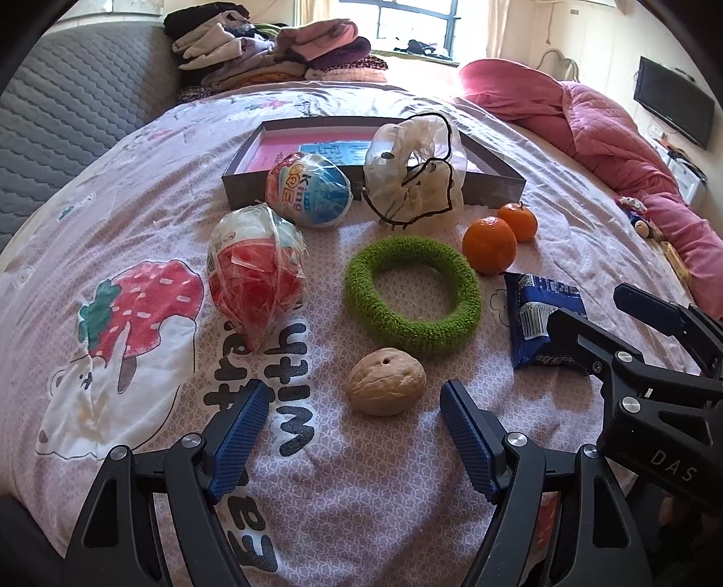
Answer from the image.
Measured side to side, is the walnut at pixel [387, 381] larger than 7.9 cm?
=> No
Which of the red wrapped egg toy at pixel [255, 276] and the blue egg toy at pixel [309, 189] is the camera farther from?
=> The blue egg toy
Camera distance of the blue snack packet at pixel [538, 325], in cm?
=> Around 13.2 cm
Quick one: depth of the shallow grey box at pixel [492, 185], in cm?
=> Around 23.8 cm
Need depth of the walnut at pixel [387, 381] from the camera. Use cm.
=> Around 10.8 cm
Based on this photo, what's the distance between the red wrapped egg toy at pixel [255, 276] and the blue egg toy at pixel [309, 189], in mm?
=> Around 86 mm
